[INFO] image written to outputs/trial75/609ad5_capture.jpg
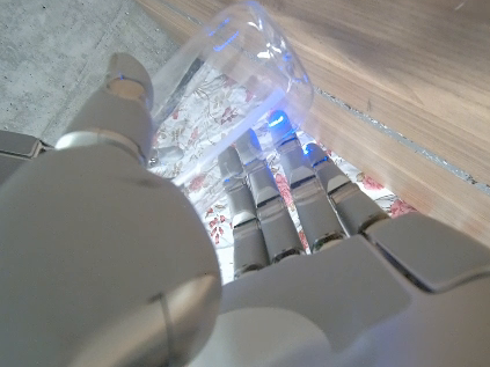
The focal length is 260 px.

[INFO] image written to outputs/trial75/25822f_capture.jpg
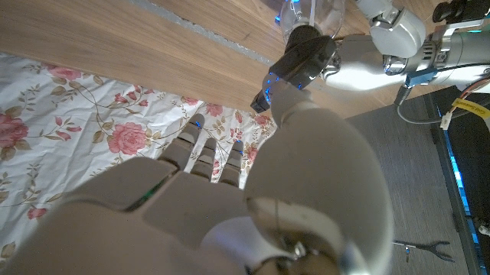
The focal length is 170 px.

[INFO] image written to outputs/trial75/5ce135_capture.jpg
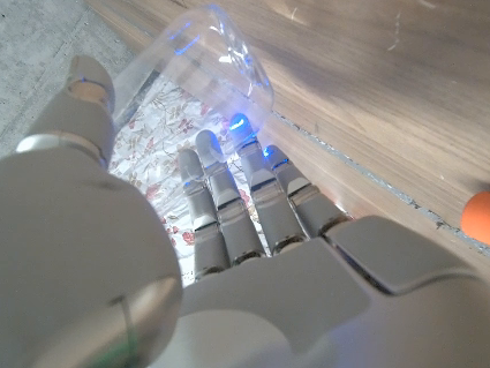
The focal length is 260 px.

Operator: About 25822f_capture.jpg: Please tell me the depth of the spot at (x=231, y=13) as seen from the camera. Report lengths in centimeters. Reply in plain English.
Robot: The distance between the lens and the spot at (x=231, y=13) is 28.5 cm.
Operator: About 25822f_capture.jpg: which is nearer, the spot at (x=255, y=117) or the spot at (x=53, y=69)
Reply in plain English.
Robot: Between the spot at (x=255, y=117) and the spot at (x=53, y=69), the lens is nearest to the spot at (x=53, y=69).
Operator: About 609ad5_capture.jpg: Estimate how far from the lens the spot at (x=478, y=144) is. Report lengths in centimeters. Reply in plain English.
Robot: The spot at (x=478, y=144) has a depth from the camera of 16.9 cm.
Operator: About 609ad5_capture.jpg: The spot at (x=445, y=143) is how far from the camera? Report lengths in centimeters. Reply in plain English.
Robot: Relative to the camera, the spot at (x=445, y=143) sits at a depth of 19.8 cm.
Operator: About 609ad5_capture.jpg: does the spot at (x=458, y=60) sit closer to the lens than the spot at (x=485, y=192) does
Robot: Yes
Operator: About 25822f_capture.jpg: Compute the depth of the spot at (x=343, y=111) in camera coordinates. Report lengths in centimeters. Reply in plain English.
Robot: The distance from the camera to the spot at (x=343, y=111) is 75.4 cm.
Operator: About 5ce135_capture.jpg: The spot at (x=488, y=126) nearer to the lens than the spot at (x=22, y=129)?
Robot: Yes
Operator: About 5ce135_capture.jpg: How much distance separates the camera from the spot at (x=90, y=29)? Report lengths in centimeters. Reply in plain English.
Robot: Seen from the camera, the spot at (x=90, y=29) lies at a depth of 74.1 cm.
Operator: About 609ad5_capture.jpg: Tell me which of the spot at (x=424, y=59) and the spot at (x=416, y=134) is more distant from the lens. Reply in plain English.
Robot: For the spot at (x=424, y=59) versus the spot at (x=416, y=134), the deeper object is the spot at (x=416, y=134).
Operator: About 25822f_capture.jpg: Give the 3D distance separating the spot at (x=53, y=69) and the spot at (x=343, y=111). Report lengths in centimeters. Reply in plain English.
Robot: The straight-line distance between the spot at (x=53, y=69) and the spot at (x=343, y=111) is 93.0 cm.
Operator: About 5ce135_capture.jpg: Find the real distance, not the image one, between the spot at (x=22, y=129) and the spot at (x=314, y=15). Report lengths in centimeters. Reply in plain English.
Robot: The segment joining the spot at (x=22, y=129) and the spot at (x=314, y=15) has a length of 91.1 cm.
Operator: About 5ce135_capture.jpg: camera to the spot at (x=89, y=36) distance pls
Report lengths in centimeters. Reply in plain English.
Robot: From the look of it, the spot at (x=89, y=36) is 74.8 cm from the camera.
